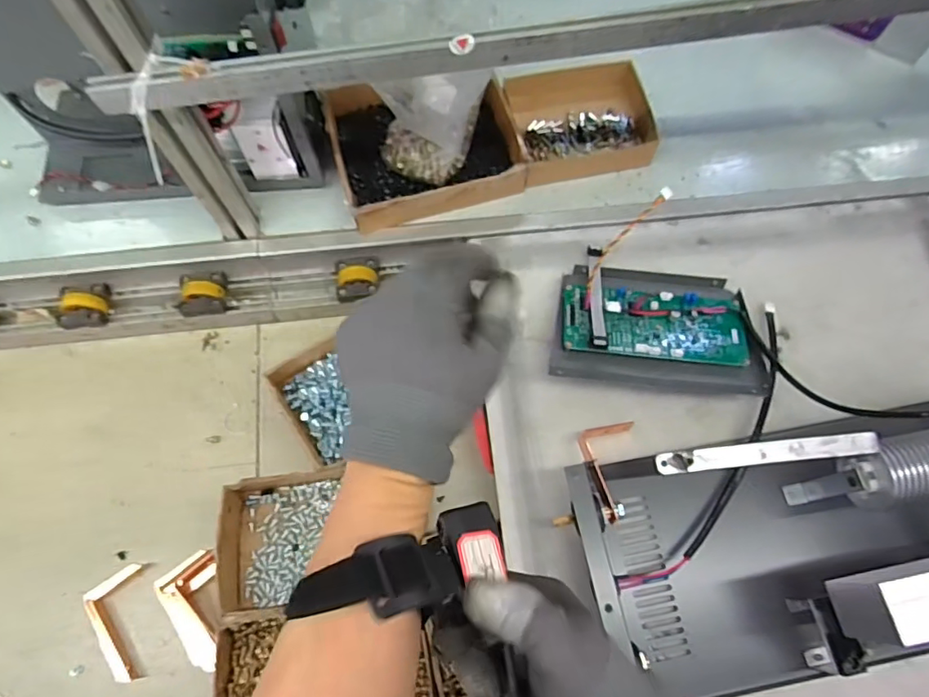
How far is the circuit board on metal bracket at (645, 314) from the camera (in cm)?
61.0
